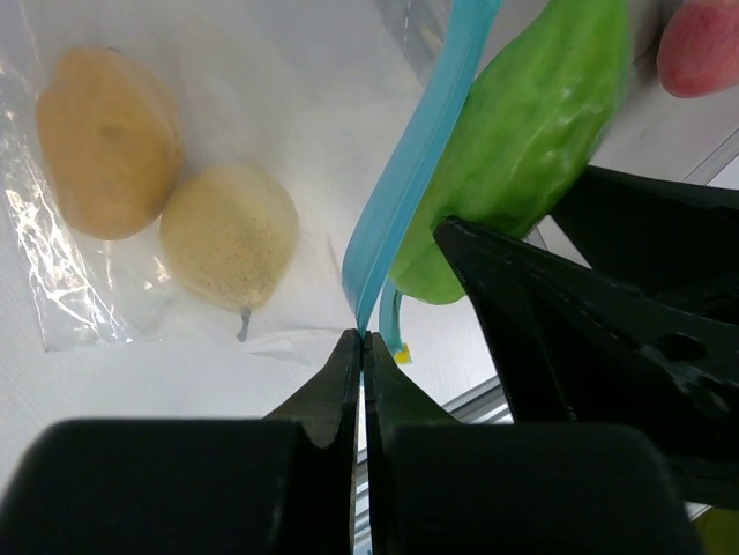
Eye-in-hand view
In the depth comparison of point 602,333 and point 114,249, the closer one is point 602,333.
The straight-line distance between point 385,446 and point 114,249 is 29 cm.
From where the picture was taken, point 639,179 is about 15 cm away.
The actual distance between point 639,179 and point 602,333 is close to 7 cm.
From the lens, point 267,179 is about 30 cm away.
